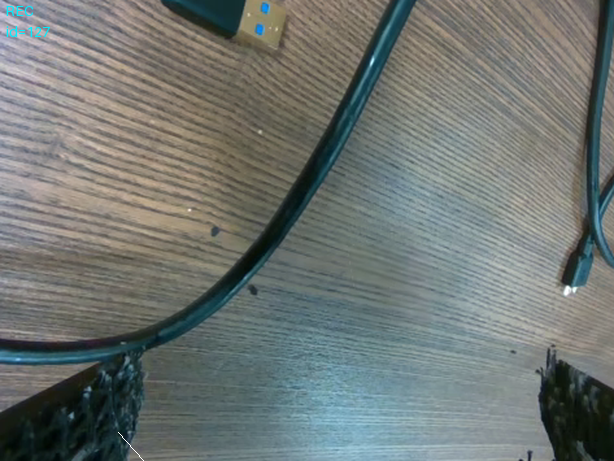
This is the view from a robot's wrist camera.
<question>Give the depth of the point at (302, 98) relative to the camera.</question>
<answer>136 mm</answer>
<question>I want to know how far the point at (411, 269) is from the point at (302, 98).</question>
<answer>91 mm</answer>
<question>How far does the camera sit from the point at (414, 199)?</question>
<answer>171 mm</answer>
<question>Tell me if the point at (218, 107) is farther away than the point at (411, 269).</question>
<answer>no</answer>
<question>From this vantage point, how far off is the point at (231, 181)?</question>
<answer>138 mm</answer>
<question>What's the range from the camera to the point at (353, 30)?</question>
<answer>134 mm</answer>
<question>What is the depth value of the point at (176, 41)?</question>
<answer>117 mm</answer>
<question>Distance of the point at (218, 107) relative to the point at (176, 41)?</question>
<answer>21 mm</answer>
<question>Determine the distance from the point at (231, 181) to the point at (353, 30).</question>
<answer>62 mm</answer>
